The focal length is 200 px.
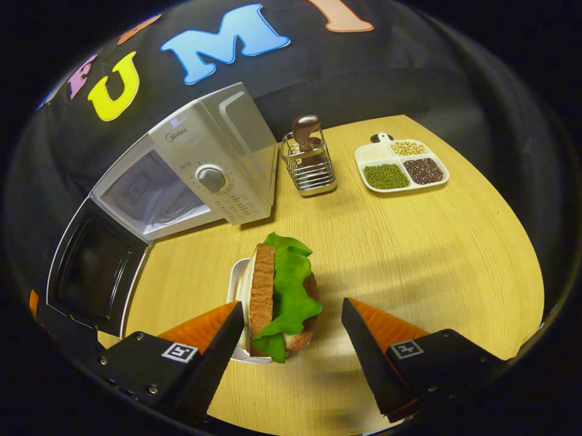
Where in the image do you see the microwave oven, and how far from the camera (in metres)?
(193,175), 0.253 metres

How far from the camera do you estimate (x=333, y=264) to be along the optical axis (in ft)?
0.812

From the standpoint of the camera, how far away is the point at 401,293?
185 millimetres

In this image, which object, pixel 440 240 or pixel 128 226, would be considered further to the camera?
pixel 128 226

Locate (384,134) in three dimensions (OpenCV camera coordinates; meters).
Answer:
(0.205, -0.211, 0.352)

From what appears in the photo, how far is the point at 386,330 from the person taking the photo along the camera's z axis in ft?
0.276

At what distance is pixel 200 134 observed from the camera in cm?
20.0

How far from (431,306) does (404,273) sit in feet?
0.202

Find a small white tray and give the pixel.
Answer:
[237, 284]

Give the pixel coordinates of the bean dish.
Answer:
[401,166]

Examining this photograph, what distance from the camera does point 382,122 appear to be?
1.427ft

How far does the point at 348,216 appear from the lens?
289 millimetres

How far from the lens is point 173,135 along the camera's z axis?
194 millimetres

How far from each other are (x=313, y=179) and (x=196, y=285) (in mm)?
303

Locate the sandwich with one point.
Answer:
(278, 297)

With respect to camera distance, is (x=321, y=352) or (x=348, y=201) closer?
(x=321, y=352)

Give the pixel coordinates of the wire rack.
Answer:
(310, 166)

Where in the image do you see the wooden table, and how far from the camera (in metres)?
(418, 254), 0.205 metres

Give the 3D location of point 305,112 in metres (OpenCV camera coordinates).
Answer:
(0.040, -0.345, 0.478)

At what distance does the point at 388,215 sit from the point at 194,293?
360mm

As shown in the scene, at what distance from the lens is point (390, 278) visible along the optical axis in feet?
0.665

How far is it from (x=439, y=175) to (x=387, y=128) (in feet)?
0.801

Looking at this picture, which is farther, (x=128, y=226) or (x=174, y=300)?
(x=128, y=226)
